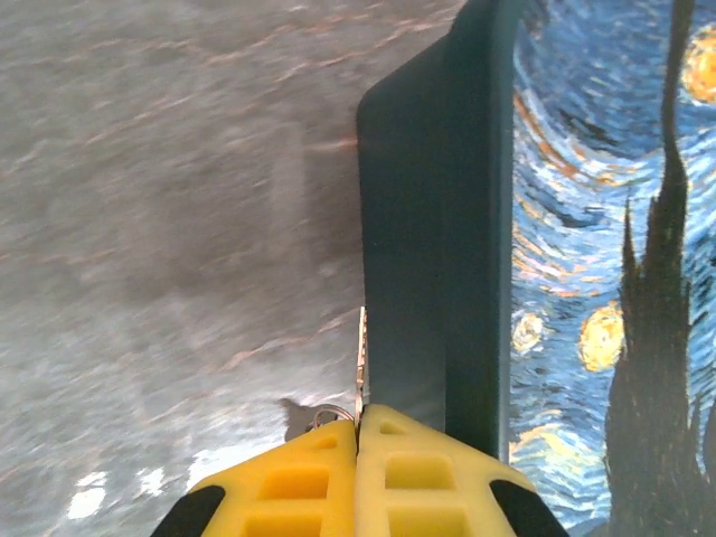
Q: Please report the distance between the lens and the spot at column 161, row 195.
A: Around 11.9 cm.
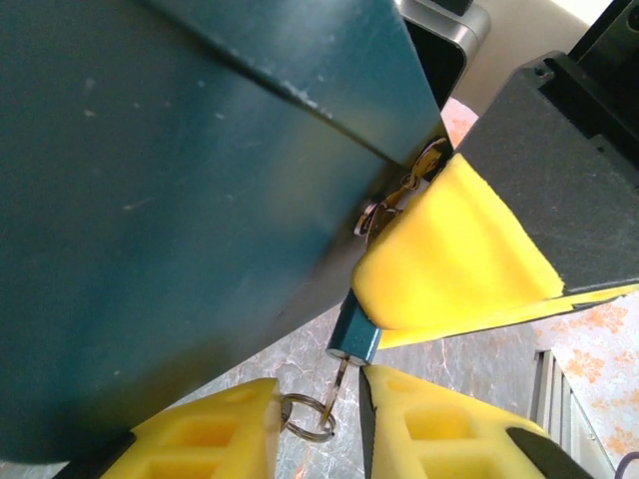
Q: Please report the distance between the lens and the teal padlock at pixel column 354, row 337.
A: Around 9.4 cm.
